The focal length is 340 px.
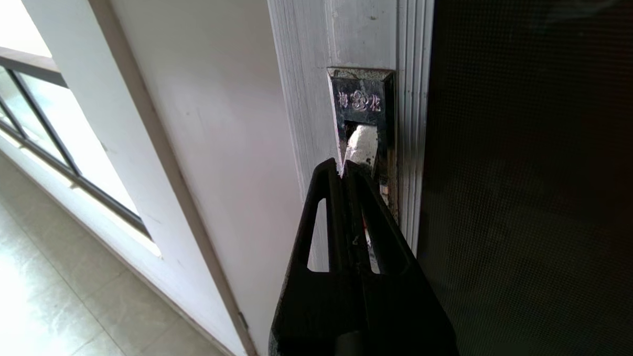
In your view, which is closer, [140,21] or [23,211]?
[140,21]

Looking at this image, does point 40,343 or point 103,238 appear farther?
point 103,238

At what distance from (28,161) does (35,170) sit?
10.0cm

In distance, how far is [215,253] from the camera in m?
0.975

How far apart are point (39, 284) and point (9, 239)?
669 mm

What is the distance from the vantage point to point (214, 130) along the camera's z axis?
2.025 feet

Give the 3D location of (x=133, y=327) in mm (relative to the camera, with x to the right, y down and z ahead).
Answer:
(-914, 745, 1667)

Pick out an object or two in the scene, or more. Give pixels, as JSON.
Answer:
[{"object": "door", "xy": [530, 174]}, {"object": "recessed latch", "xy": [363, 132]}]

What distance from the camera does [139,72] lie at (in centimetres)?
68.8

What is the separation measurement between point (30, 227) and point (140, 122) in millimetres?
2464

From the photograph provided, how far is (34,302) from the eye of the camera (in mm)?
1876

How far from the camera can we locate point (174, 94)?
64.4 centimetres

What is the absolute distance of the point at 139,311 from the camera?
68.63 inches

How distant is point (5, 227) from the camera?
247.5 centimetres

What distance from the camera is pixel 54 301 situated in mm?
1866

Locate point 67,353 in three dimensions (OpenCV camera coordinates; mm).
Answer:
(-1155, 814, 1544)

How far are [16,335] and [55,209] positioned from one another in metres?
1.134

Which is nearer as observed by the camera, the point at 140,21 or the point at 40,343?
the point at 140,21
